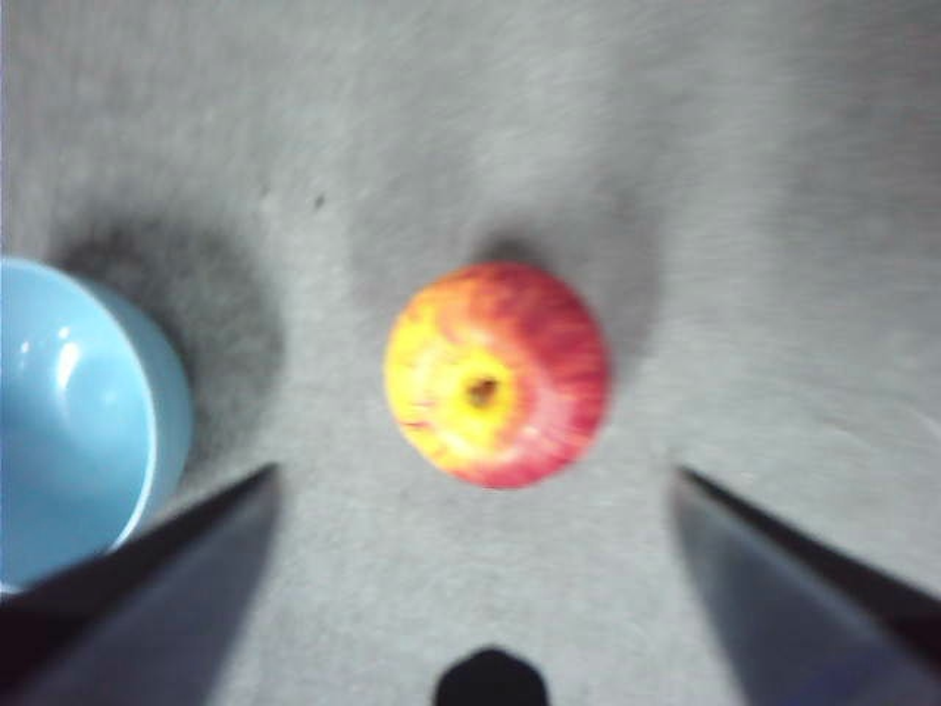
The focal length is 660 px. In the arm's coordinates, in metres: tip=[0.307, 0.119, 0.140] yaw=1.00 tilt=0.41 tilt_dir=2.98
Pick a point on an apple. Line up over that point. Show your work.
Apple: pixel (497, 374)
Spot straight below the gripper: (520, 436)
Error right in the picture ≈ -0.007 m
Error up in the picture ≈ 0.019 m
Picture right, in the arm's axes = (cos(yaw), sin(yaw)) = (cos(1.00), sin(1.00)) = (0.540, 0.841)
Picture up, in the arm's axes = (-sin(yaw), cos(yaw)) = (-0.841, 0.540)
Move = error right · picture right + error up · picture up = -0.007 · (0.540, 0.841) + 0.019 · (-0.841, 0.540) = (-0.020, 0.004) m
Target = tip + move = (0.307, 0.119) + (-0.020, 0.004) = (0.287, 0.123) m
Distance to move = √((-0.020)² + 0.004²) = 0.02040 m
Lined up to begin with (within 0.02 m)? 0.02040 ≥ 0.02, so no
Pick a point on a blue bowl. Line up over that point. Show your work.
Blue bowl: pixel (96, 422)
Spot straight below the gripper: (520, 436)
Error right in the picture ≈ -0.195 m
Error up in the picture ≈ -0.007 m, ignoring height (the point only appears above the landing spot because of the viewpoint)
Picture right, in the arm's axes = (cos(yaw), sin(yaw)) = (cos(1.00), sin(1.00)) = (0.540, 0.841)
Picture up, in the arm's axes = (-sin(yaw), cos(yaw)) = (-0.841, 0.540)
Move = error right · picture right + error up · picture up = -0.195 · (0.540, 0.841) + (-0.007) · (-0.841, 0.540) = (-0.099, -0.168) m
Target = tip + move = (0.307, 0.119) + (-0.099, -0.168) = (0.208, -0.049) m
Distance to move = √((-0.099)² + (-0.168)²) = 0.195 m
Lined up to begin with (within 0.02 m)? 0.195 ≥ 0.02, so no
